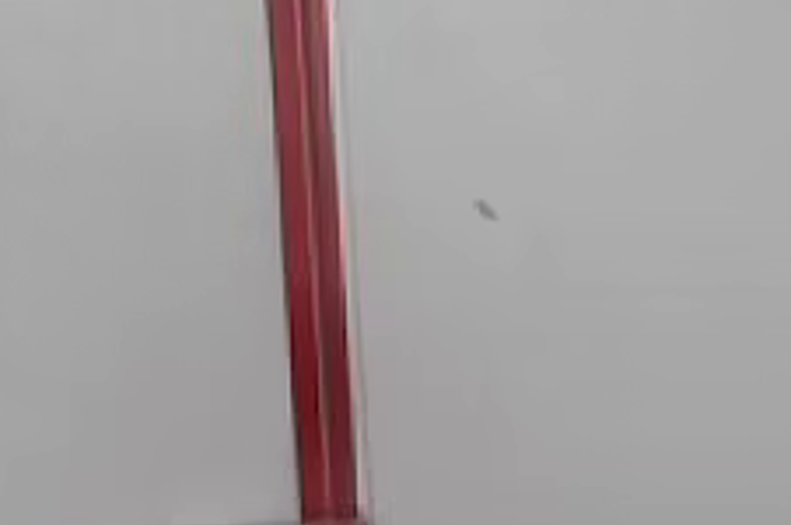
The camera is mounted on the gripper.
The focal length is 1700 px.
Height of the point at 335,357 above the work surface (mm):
0
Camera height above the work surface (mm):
288
